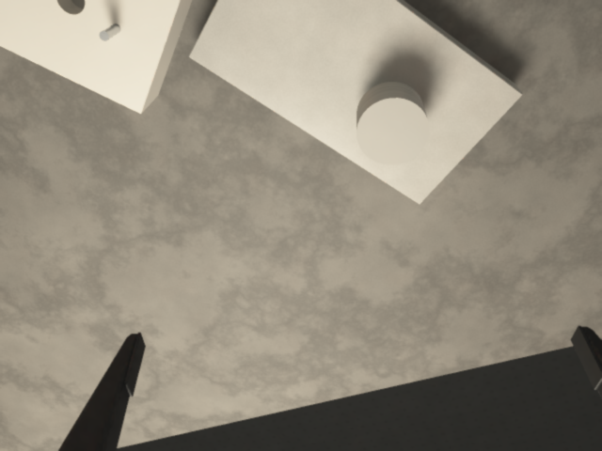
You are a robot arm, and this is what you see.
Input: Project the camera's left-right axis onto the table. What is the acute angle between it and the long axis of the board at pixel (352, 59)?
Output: around 33 deg
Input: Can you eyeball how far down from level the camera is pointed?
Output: around 56 deg
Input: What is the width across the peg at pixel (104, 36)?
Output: around 0.5 centimetres
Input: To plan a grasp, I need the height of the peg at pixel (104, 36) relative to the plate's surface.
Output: around 1.7 centimetres
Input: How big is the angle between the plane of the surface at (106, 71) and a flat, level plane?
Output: around 0 deg
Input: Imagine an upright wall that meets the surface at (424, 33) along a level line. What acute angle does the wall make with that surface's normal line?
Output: around 0 deg
